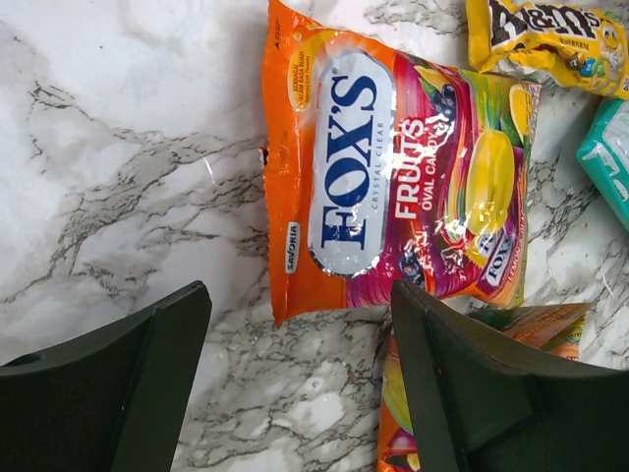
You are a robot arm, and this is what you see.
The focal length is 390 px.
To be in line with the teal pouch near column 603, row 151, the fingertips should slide 186 millimetres right.
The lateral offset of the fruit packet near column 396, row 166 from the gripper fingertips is 43 millimetres right.
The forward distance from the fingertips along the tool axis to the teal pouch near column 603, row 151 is 111 millimetres.
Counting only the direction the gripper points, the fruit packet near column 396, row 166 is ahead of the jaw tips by 54 millimetres.
